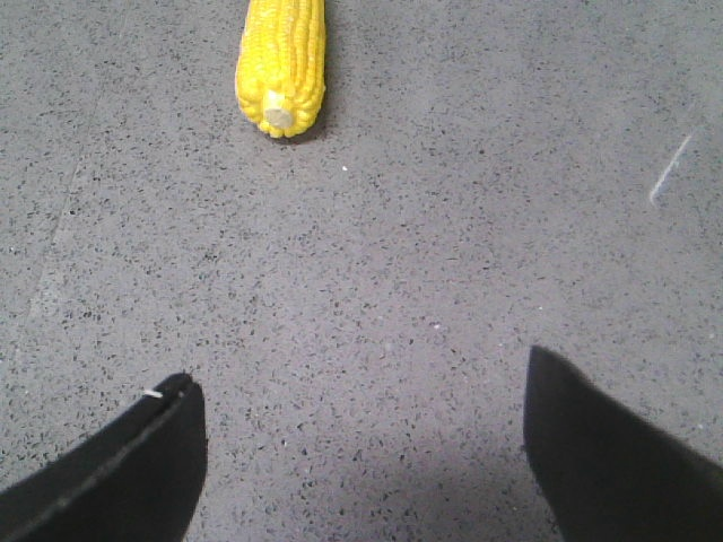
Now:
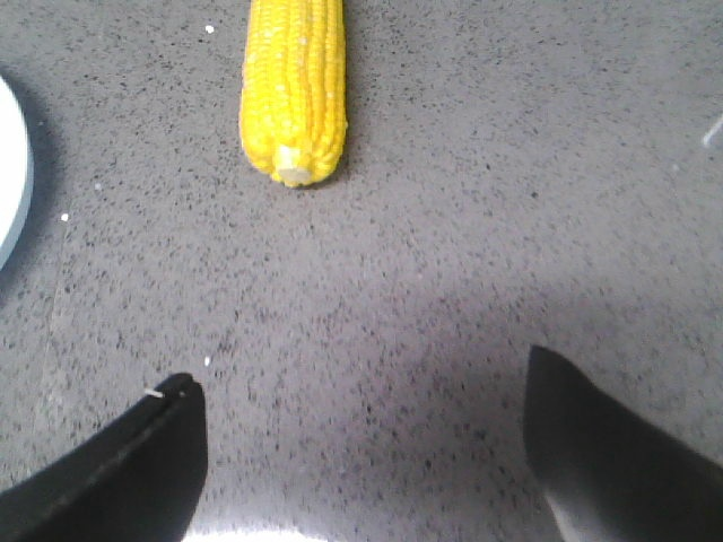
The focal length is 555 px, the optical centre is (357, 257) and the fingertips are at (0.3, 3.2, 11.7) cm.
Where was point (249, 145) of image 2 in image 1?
[242, 88]
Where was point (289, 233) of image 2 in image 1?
[272, 174]
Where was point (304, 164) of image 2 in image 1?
[287, 108]
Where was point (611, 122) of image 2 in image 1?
[545, 104]
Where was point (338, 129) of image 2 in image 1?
[317, 85]
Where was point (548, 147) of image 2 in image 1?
[493, 119]
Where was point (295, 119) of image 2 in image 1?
[282, 66]
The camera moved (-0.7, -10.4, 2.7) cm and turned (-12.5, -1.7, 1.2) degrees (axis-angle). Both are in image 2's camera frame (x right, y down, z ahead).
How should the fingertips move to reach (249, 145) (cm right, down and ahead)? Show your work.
Match in image 1: (242, 88)
Lens distortion: small
Corrected for the turn = (242, 88) rotated by (12.5, 1.7, -1.2) degrees = (244, -52)
Disparity in y = -52 - 145 = -197 px
Pixels from centre = -52 - 257 = -309 px
Depth = (focal length * move down - pixels from centre * move ahead) / disparity = (555 * (-10.4) - (-309) * 2.7) / (-197) = (-5772 - (-834.3)) / (-197) = -4937.7 / (-197) = 25.1 cm
Right of the camera = (x - centre x) * depth / focal length = (249 - 357) * 25.1 / 555 = -4.9 cm
Down from the camera = (y - centre y) * depth / focal length = (145 - 257) * 25.1 / 555 = -5.1 cm
Offset = (right, down, depth) - fingertips = (-4.9, -5.1, 25.1) - (0.3, 3.2, 11.7) = (-5.2, -8.3, 13.4) cm
Would closing now pinch that exact spot? no
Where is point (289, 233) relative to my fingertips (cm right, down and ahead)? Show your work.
Match in image 1: (272, 174)
Lens distortion: small
Corrected for the turn = (272, 174) rotated by (12.5, 1.7, -1.2) degrees = (281, 46)
Disparity in y = 46 - 233 = -187 px
Pixels from centre = 46 - 257 = -211 px
Depth = (focal length * move down - pixels from centre * move ahead) / disparity = (555 * (-10.4) - (-211) * 2.7) / (-187) = (-5772 - (-569.7)) / (-187) = -5202.3 / (-187) = 27.8 cm
Right of the camera = (x - centre x) * depth / focal length = (289 - 357) * 27.8 / 555 = -3.4 cm
Down from the camera = (y - centre y) * depth / focal length = (233 - 257) * 27.8 / 555 = -1.2 cm
Offset = (right, down, depth) - fingertips = (-3.4, -1.2, 27.8) - (0.3, 3.2, 11.7) = (-3.7, -4.4, 16.1) cm
Would closing now pinch that exact spot? no
